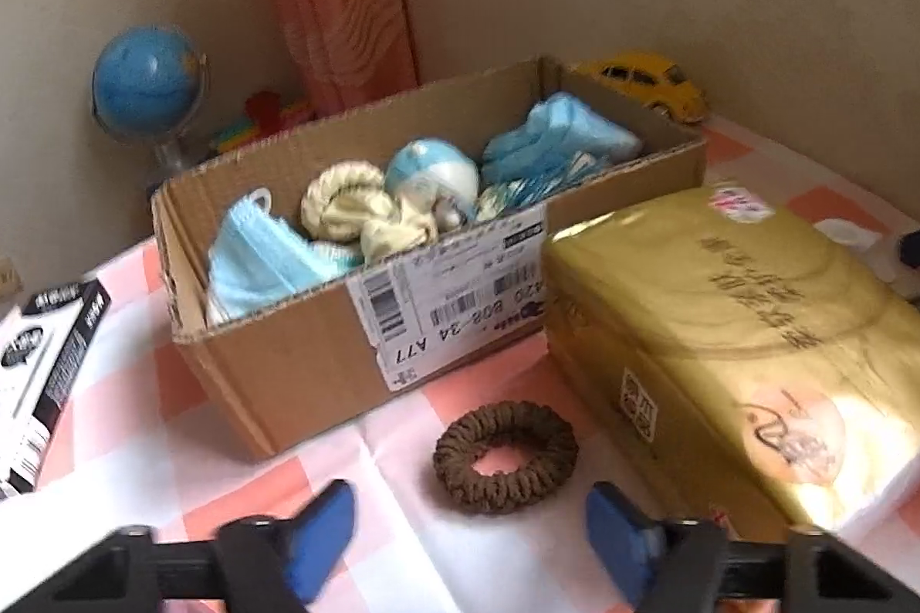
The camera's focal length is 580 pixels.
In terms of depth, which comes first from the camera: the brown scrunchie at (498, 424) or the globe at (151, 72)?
The brown scrunchie is in front.
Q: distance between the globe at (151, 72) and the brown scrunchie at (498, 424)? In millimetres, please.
Roughly 894 millimetres.
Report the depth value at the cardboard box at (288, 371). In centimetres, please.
Somewhere near 18.9 centimetres.
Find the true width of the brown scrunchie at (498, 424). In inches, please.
Maybe 1.9 inches.
